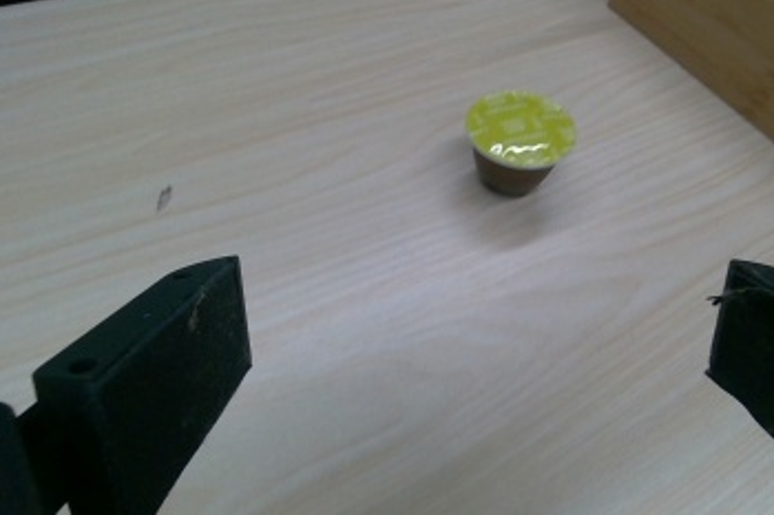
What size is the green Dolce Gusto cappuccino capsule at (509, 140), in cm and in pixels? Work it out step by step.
Actual span ≈ 5.0 cm
Edge pixels: (479, 173), (547, 100)
Span in pixels = √((547 - 479)² + (173 - 100)²) = 100 px
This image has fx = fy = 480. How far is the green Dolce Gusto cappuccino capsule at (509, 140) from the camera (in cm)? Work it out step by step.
Depth = focal length · actual span / span in pixels = 480 · 5.0 / 100 = 24.0 cm
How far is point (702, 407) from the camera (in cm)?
19.3
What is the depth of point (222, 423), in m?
0.181
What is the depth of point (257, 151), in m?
0.260
